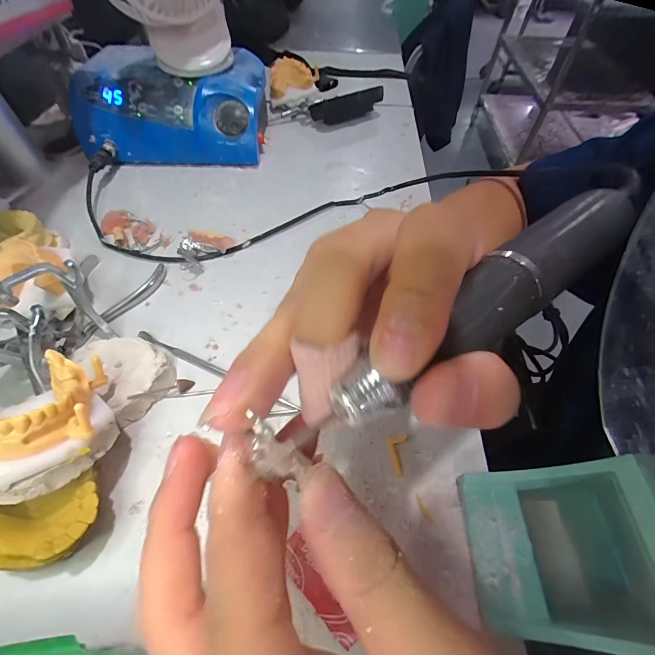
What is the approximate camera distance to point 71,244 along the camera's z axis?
35.1 cm

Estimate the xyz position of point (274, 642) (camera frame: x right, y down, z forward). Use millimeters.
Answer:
(-10, 63, 63)

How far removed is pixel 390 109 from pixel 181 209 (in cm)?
40.1

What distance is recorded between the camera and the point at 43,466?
16.7cm

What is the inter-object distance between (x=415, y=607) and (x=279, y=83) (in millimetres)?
627

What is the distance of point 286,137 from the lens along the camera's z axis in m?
0.484

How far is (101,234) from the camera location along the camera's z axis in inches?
13.75

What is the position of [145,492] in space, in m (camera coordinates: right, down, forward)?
(-0.117, 0.107, 0.209)

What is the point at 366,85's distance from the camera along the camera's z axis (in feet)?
2.210

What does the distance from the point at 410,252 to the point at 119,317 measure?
29.2 cm

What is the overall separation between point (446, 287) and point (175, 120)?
1.527 ft

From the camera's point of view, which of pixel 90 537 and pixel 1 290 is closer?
pixel 90 537

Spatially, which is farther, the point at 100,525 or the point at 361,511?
the point at 100,525

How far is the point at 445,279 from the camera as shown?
8.3 cm

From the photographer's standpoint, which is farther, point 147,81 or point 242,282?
point 147,81

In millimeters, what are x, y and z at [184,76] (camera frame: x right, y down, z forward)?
(-180, -318, 412)

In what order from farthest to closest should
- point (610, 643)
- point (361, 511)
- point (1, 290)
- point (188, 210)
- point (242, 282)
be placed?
1. point (188, 210)
2. point (242, 282)
3. point (1, 290)
4. point (610, 643)
5. point (361, 511)

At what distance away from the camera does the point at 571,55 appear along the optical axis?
1496mm

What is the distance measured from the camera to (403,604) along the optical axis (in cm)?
7.5

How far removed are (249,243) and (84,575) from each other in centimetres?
28.5

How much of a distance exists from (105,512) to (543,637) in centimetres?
25.0

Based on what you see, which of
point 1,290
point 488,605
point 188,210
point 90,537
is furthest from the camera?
point 188,210

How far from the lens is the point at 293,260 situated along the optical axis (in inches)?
13.08
